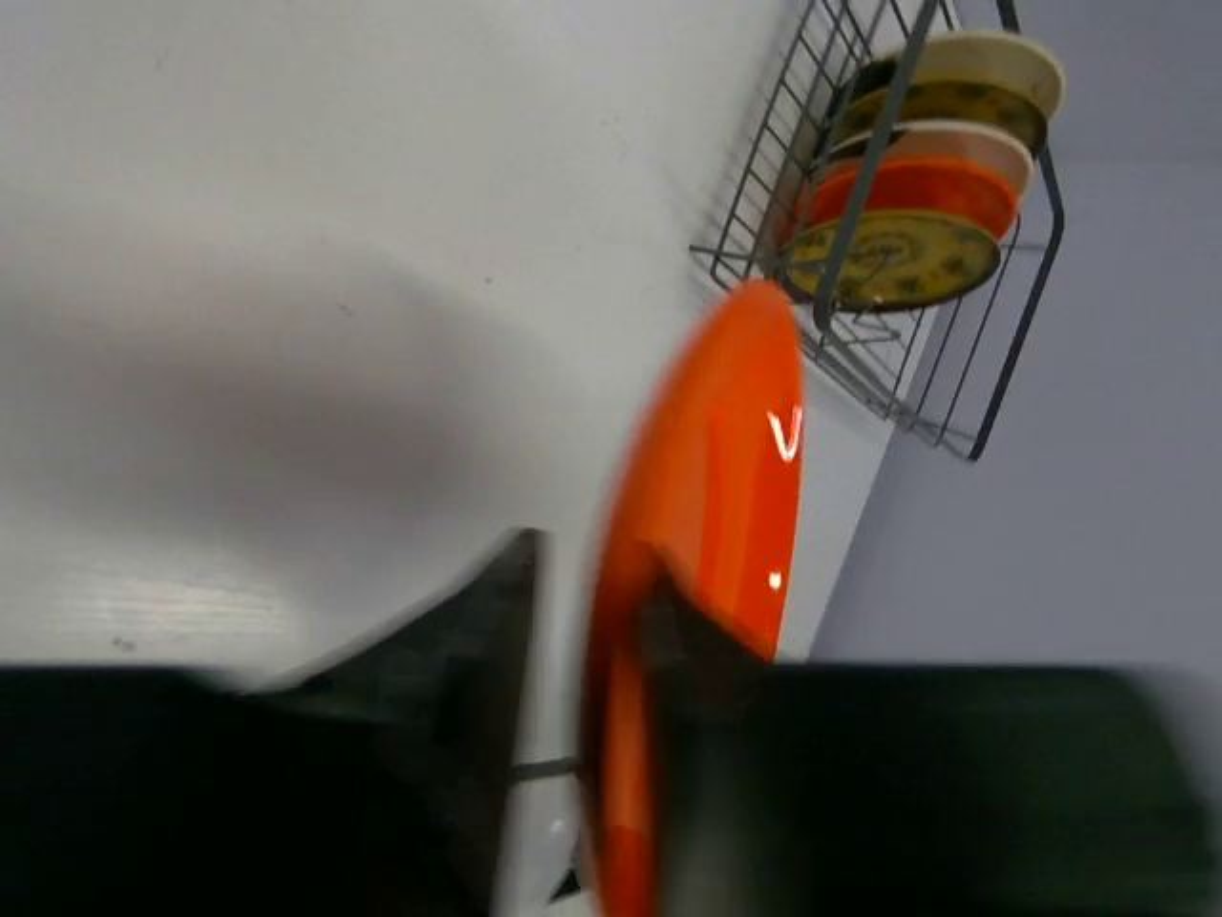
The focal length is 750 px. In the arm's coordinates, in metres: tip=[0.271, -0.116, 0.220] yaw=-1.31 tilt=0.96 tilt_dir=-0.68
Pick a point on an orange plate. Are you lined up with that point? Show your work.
Orange plate: at (940, 186)
Spot straight below the gripper: (178, 371)
Error right in the picture ≈ 0.410 m
Error up in the picture ≈ 0.063 m
Picture right, in the arm's axes = (cos(yaw), sin(yaw)) = (cos(-1.31), sin(-1.31)) = (0.258, -0.966)
Picture up, in the arm's axes = (-sin(yaw), cos(yaw)) = (0.966, 0.258)
Move = error right · picture right + error up · picture up = 0.410 · (0.258, -0.966) + 0.063 · (0.966, 0.258) = (0.167, -0.380) m
Goal = tip + move = (0.271, -0.116) + (0.167, -0.380) = (0.438, -0.496) m
Length of the move = √(0.167² + (-0.380)²) = 0.415 m
Lined up (within 0.02 m)? 0.415 ≥ 0.02, so no
